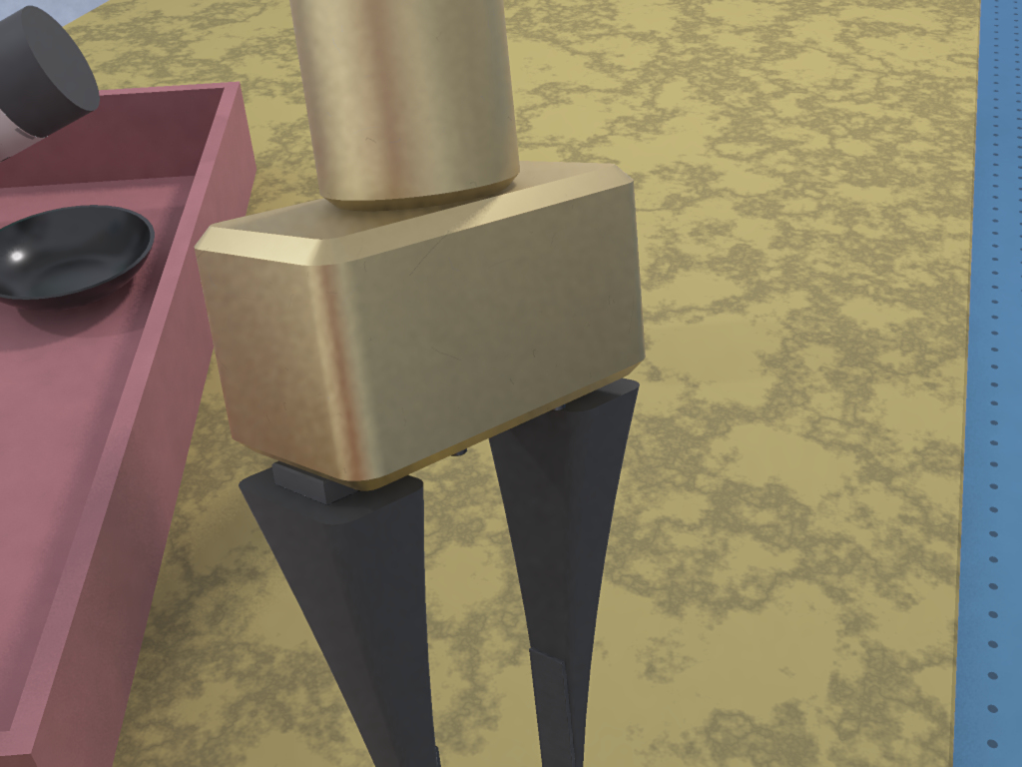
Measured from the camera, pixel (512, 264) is 25.6 cm away.
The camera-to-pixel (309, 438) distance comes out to 24.4 cm.
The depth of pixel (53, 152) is 88.2 cm.
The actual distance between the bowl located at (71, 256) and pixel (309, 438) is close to 62.7 cm.
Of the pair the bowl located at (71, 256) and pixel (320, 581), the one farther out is the bowl located at (71, 256).
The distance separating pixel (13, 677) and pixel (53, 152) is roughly 50.6 cm.
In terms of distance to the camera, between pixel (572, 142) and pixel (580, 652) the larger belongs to pixel (572, 142).
